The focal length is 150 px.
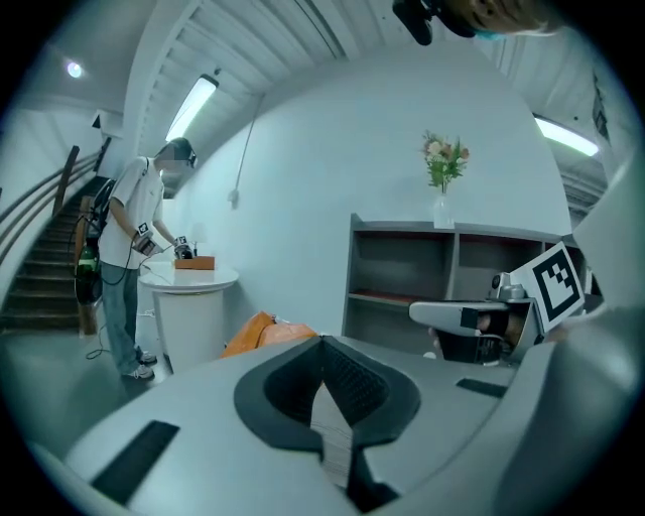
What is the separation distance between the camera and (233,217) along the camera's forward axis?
3.469 feet

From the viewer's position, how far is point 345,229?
629 millimetres

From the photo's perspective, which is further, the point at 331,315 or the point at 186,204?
the point at 186,204

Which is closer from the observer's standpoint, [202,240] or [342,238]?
[342,238]

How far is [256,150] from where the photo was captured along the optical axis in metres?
0.982

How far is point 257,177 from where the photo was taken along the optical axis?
940mm

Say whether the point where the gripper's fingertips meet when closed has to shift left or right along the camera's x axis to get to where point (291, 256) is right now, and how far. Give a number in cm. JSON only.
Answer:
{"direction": "left", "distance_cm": 16.5}

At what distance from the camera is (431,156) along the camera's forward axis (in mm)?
336

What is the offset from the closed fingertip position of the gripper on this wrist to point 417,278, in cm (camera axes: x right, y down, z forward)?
(32.6, 1.6, 37.2)

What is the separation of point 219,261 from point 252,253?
0.487m

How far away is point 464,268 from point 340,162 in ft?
2.214

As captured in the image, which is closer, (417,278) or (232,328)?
(417,278)

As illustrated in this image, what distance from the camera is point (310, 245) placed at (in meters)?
0.708

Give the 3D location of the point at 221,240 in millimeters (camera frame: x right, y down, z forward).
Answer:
(-855, -158, 1140)

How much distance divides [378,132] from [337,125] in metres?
0.246

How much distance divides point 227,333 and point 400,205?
1.482 m

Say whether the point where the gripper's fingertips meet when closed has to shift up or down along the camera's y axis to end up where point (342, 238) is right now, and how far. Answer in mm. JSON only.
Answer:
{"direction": "up", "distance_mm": 141}

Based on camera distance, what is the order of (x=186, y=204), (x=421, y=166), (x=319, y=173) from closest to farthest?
(x=421, y=166) → (x=319, y=173) → (x=186, y=204)

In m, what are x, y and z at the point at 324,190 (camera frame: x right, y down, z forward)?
(0.006, -0.323, 0.683)

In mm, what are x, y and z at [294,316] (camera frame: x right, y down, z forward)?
(-143, 298, 746)

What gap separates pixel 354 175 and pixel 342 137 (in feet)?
0.829

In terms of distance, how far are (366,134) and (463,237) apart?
60.9 cm

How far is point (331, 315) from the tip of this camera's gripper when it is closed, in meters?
0.575

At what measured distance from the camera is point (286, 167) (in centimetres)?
80.9

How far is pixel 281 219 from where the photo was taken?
31.67 inches

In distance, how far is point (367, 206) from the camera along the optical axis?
58.5cm

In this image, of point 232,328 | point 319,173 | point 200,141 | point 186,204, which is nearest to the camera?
point 319,173
